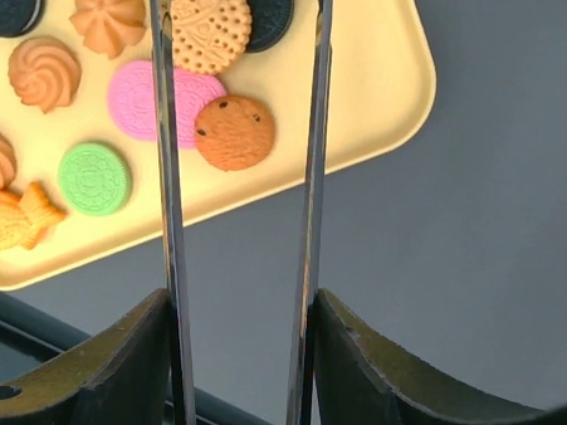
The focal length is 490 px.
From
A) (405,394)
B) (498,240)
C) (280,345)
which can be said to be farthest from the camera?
(280,345)

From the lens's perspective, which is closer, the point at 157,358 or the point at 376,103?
the point at 157,358

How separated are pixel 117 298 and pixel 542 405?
27.2 cm

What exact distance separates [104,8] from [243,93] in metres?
0.085

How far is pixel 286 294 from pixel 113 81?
15.8 centimetres

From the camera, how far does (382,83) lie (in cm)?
26.6

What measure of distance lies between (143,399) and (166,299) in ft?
0.110

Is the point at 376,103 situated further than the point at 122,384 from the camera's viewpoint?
Yes

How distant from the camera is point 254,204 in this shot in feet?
0.947

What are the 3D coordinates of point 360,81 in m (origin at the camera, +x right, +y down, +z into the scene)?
(0.040, -0.069, 0.267)

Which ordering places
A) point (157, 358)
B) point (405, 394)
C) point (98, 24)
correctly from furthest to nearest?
point (98, 24)
point (157, 358)
point (405, 394)

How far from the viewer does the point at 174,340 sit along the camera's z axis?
0.436 feet

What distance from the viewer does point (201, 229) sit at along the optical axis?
295 millimetres

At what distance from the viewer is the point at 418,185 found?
0.913ft

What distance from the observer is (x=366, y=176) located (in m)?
0.280

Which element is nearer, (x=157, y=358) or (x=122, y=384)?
(x=122, y=384)

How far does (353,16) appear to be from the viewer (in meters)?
0.260

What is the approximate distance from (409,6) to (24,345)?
1.043 feet

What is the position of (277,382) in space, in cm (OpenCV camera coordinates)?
(-0.4, 11.0, 31.4)

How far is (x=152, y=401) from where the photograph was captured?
10.6 centimetres

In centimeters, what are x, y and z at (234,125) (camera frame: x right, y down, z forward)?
(-2.6, -4.6, 26.3)

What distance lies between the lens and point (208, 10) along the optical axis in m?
0.242

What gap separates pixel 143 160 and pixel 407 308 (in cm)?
17.8
